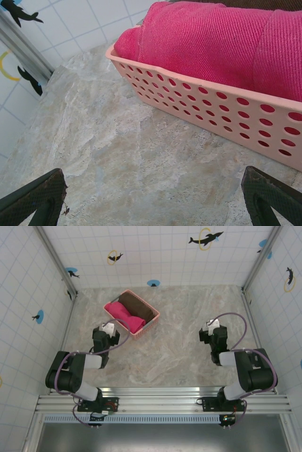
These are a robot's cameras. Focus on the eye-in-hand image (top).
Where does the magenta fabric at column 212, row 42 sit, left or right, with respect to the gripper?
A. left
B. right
B.

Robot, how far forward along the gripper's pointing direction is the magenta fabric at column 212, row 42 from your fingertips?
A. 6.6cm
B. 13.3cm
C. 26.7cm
A.

